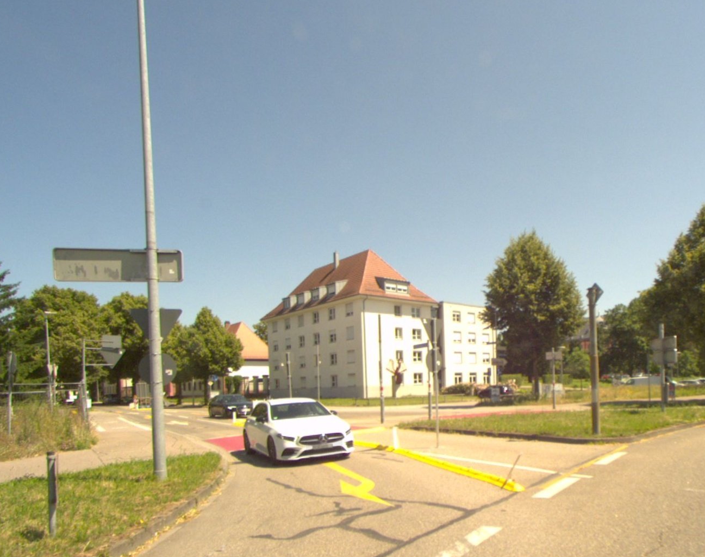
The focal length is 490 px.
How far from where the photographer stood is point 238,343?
195 feet

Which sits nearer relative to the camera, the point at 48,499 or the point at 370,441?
the point at 48,499

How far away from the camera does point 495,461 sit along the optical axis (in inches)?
350

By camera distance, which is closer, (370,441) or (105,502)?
(105,502)

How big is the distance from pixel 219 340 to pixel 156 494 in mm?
51988

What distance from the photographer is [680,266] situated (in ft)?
85.6

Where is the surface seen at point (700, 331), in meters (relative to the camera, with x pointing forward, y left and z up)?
(25.71, -20.18, -2.67)

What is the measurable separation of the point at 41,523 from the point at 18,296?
199 feet

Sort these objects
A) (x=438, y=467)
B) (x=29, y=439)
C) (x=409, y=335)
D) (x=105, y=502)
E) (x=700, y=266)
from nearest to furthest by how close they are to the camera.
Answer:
(x=105, y=502)
(x=438, y=467)
(x=29, y=439)
(x=700, y=266)
(x=409, y=335)

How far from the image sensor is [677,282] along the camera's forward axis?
27294 mm

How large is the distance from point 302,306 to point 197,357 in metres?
15.2

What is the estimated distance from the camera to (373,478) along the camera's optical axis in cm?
871

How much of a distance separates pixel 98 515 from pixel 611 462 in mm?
8076

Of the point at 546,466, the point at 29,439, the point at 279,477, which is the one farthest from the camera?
the point at 29,439

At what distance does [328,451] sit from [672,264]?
26.2 metres

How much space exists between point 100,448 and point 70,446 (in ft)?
3.69

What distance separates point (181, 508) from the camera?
6.83 metres

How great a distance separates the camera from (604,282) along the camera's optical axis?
450 inches

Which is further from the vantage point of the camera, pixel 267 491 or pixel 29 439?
pixel 29 439

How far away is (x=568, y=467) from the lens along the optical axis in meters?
7.84

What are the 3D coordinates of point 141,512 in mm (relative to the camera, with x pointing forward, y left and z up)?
(6570, 2732, -3069)

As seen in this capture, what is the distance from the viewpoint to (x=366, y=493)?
7.44m

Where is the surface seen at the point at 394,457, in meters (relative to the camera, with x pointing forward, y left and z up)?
(10.97, -0.97, -4.11)
